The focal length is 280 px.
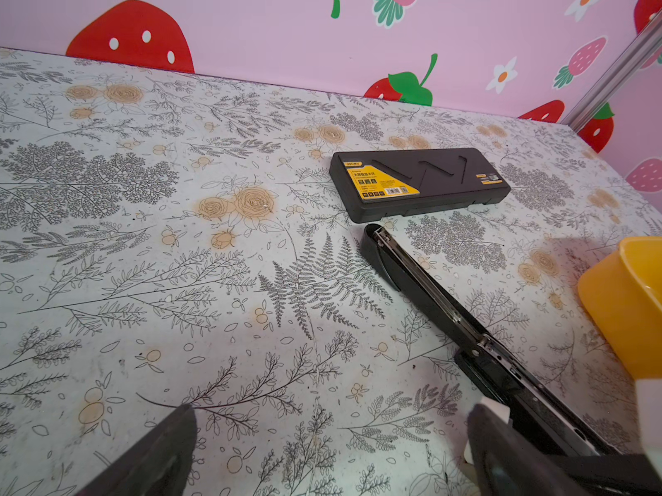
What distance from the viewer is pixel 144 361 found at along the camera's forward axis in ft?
0.640

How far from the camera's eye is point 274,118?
0.396m

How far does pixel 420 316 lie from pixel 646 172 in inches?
27.04

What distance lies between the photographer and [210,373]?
0.199m

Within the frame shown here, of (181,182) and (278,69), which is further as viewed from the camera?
(278,69)

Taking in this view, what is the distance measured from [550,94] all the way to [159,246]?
2.675ft

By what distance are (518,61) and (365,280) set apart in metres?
0.572

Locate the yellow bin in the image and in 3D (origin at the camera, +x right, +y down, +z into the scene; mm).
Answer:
(657, 309), at (303, 53, 252)

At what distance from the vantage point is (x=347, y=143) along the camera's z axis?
15.88 inches

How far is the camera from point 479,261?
330 mm

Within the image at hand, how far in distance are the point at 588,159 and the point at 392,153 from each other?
50.5 cm

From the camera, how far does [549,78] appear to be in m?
0.600

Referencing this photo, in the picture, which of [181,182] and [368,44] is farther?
[368,44]

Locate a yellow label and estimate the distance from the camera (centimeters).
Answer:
(377, 182), 32.5 centimeters

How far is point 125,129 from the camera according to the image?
12.55 inches

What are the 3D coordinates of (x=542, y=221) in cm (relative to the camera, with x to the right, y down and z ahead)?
(31.3, -3.6, 40.8)

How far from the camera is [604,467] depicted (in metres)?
0.147

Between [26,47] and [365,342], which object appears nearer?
[365,342]

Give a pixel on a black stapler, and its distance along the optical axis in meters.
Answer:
[421, 292], 0.253 meters

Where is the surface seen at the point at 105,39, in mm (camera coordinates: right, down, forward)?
(-305, -264, 391)
